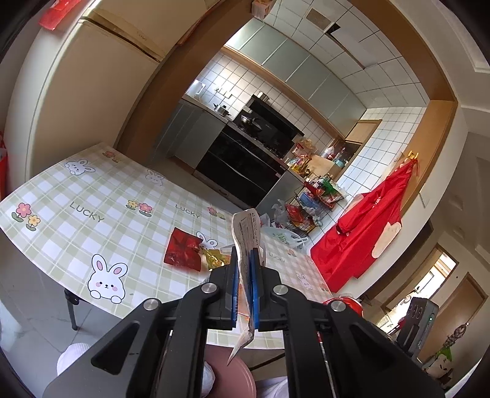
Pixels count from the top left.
Q: The red foil packet at (182, 251) less wide than 40 millimeters? Return a boolean.
A: false
